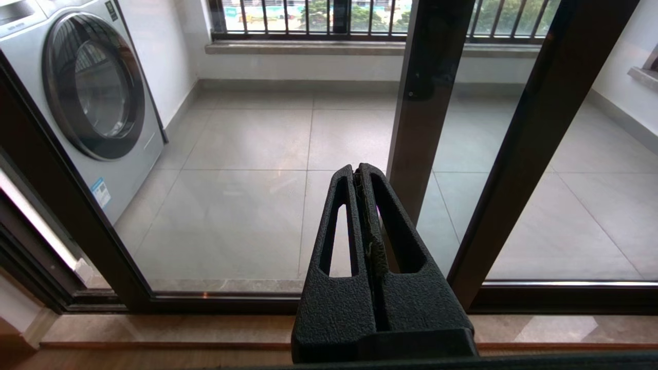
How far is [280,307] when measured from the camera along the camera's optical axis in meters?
0.95

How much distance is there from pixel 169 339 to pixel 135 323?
4.59 inches

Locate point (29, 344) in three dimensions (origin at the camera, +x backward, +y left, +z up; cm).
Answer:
(-85.8, 78.4, -40.5)

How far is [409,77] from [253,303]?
29.59 inches

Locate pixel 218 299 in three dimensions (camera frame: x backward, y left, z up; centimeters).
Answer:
(-92.8, 31.3, -31.4)

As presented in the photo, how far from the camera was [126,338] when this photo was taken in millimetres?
913

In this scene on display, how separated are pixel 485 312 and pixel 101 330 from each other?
3.590 ft

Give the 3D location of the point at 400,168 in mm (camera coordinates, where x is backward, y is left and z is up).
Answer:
(-613, -133, 38)

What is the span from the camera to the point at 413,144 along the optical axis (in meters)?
0.57

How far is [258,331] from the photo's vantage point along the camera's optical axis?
0.93 metres

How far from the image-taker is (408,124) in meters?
0.55

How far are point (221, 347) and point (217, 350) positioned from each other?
1.3 centimetres

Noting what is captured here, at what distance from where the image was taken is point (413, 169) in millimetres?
615

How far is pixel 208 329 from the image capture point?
3.036ft

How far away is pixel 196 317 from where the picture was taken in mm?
951

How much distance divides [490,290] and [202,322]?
819 millimetres

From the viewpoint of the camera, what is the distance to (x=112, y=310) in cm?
95.6
